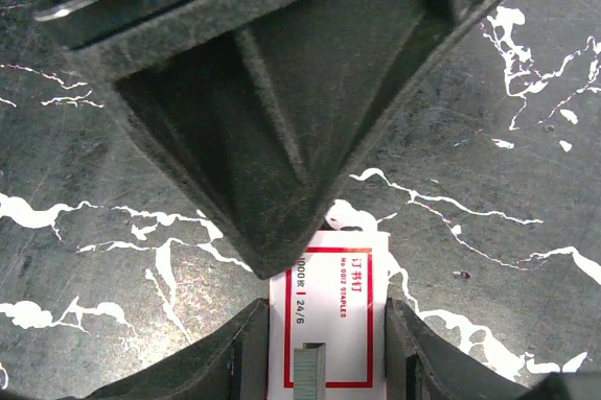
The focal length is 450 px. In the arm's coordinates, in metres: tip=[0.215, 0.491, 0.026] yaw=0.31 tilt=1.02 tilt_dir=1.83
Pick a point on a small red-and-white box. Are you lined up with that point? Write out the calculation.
Small red-and-white box: pixel (332, 360)
Where the gripper would land if it went straight down: (326, 308)
Error right in the picture ~ 0.002 m
Error up in the picture ~ -0.015 m
Picture right, in the arm's axes = (cos(yaw), sin(yaw)) = (cos(0.31), sin(0.31)) = (0.952, 0.305)
Picture up, in the arm's axes = (-sin(yaw), cos(yaw)) = (-0.305, 0.952)
Move = error right * picture right + error up * picture up = 0.002 * (0.952, 0.305) + (-0.015) * (-0.305, 0.952) = (0.006, -0.014) m
New position = tip + move = (0.215, 0.491) + (0.006, -0.014) = (0.221, 0.477) m
Distance to move = sqrt(0.006**2 + (-0.014)**2) = 0.015 m
Lined up (within 0.02 m)? 0.015 < 0.02, so yes
